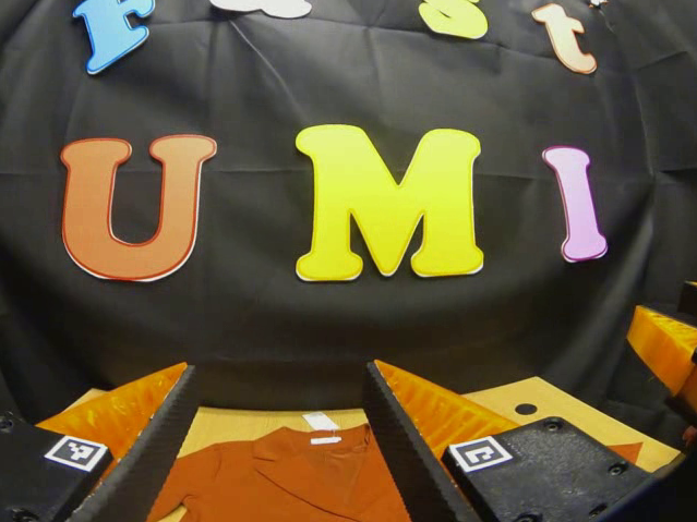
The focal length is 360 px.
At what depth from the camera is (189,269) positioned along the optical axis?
0.579m

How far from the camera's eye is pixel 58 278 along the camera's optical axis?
0.518m

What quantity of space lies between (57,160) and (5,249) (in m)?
0.252

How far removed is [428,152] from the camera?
630 millimetres

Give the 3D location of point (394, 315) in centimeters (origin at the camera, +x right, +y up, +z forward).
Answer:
(8.7, -11.6, 64.3)

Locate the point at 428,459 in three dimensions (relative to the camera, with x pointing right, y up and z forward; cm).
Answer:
(2.4, -6.0, 7.8)

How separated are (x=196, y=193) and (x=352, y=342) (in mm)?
429

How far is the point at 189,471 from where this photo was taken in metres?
0.417

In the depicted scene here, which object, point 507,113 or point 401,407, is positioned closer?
point 401,407

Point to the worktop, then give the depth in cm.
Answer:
(249, 424), 60.6 cm

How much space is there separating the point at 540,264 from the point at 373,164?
45.0cm

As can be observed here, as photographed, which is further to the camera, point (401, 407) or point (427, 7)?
point (427, 7)

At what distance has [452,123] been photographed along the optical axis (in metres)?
0.644

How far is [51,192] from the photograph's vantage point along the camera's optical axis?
50.3 cm

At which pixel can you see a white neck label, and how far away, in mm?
(321, 422), 637 mm

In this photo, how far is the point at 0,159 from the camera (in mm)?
439

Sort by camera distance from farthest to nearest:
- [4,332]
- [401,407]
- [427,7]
[427,7] > [4,332] > [401,407]

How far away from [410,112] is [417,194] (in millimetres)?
189

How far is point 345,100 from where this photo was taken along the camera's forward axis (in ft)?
1.977
